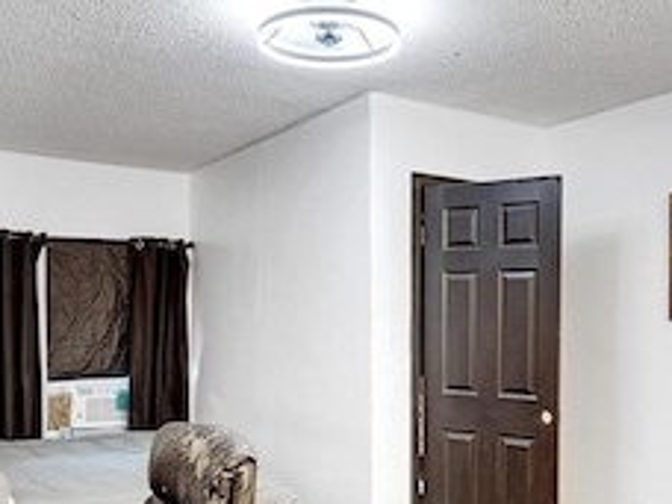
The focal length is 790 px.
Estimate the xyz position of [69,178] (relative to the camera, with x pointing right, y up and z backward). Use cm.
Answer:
(-184, 50, -557)

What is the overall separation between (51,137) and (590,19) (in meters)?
3.31

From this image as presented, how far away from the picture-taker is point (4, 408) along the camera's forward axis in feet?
16.9

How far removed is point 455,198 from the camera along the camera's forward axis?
3937 mm

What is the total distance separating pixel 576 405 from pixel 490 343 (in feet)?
2.57

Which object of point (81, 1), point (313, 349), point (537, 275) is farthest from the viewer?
point (313, 349)

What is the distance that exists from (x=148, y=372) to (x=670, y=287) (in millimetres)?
3522

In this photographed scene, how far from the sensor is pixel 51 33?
3.08 m

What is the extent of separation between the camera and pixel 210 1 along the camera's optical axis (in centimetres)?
274

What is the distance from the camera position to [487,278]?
3.81 m

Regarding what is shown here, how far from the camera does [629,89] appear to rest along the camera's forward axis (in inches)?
148

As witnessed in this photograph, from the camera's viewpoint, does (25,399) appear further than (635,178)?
Yes

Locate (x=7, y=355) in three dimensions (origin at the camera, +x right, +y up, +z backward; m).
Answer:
(-2.12, -0.68, -5.18)

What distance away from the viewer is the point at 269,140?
4.82m

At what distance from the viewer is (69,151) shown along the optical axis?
529 centimetres

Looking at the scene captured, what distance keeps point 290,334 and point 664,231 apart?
2.10 meters

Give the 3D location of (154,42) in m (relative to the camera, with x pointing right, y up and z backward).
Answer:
(-0.71, 0.82, -3.17)

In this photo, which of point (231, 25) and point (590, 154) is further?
point (590, 154)

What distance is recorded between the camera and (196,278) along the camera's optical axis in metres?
5.83

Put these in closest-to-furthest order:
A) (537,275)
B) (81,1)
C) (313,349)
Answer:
(81,1), (537,275), (313,349)

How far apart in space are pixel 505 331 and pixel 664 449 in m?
0.96

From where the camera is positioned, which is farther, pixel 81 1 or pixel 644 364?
pixel 644 364

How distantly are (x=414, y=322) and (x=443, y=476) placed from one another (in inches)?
30.8
